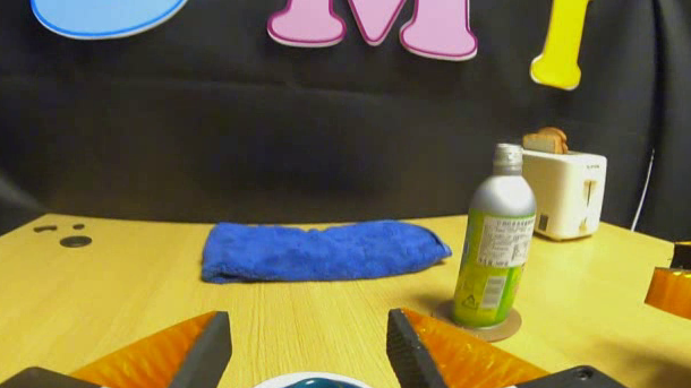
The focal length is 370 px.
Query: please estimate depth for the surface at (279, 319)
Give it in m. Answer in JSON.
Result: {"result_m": 0.356}
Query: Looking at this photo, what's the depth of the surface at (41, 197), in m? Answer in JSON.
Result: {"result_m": 0.502}
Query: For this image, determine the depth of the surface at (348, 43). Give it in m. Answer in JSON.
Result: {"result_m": 0.536}
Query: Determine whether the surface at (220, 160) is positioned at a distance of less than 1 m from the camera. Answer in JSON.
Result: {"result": true}
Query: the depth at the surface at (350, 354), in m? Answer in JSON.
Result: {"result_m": 0.302}
